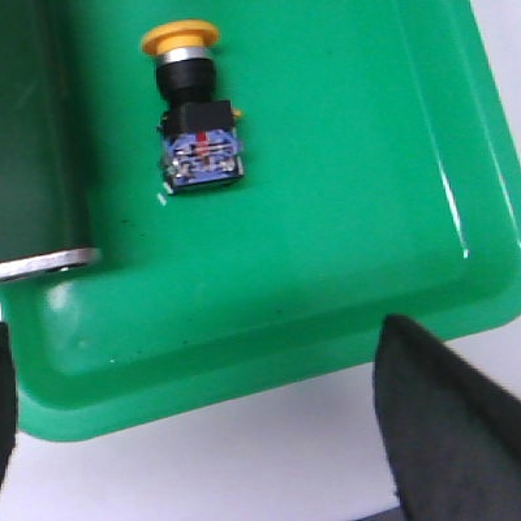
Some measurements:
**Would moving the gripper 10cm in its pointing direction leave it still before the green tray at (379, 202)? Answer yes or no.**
Yes

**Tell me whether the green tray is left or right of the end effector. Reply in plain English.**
In this image, the green tray sits on the gripper's right.

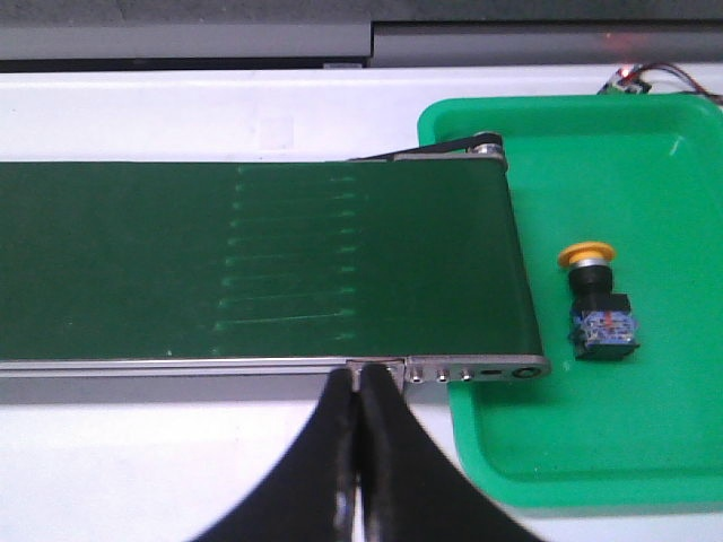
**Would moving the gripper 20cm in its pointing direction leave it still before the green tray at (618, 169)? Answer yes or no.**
Yes

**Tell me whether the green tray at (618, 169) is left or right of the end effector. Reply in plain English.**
In this image, the green tray at (618, 169) sits on the gripper's right.

